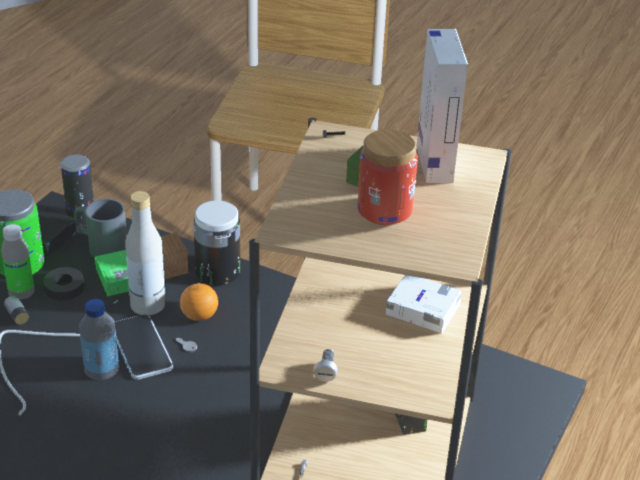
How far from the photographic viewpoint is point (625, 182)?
4.06 m

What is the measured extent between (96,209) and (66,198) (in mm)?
78

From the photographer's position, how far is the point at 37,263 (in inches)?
85.52

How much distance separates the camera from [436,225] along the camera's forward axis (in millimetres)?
1533

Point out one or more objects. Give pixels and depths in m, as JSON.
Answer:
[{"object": "phone", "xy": [142, 347], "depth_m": 2.028}, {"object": "box", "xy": [441, 105], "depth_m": 1.532}]

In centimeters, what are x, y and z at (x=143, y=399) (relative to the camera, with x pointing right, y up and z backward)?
(-28.2, -25.5, -194.4)

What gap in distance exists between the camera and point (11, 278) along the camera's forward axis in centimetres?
209.9

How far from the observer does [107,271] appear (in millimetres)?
2147

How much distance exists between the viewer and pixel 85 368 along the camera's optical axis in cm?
197.6

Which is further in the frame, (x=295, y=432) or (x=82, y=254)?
(x=82, y=254)

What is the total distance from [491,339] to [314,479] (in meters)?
1.69

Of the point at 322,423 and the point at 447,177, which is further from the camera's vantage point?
the point at 322,423

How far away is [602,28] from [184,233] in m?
2.11

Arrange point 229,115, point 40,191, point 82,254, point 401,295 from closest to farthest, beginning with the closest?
point 401,295
point 82,254
point 229,115
point 40,191

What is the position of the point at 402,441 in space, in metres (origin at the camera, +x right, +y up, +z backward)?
(0.127, -0.310, -1.877)

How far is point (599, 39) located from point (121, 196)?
2089 millimetres

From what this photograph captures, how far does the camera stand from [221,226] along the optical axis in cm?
209.1

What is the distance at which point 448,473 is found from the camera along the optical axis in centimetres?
164.7
